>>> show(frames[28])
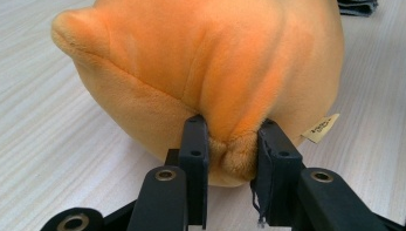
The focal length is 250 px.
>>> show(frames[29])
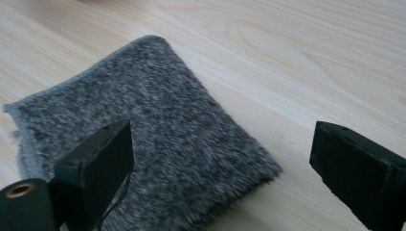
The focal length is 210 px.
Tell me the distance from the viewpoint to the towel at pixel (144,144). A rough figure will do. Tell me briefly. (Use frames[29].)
Roughly 0.15 m.

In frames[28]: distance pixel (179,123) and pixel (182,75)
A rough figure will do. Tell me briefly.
Just about 0.02 m.

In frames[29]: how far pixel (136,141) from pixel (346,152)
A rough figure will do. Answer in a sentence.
That's roughly 0.13 m.

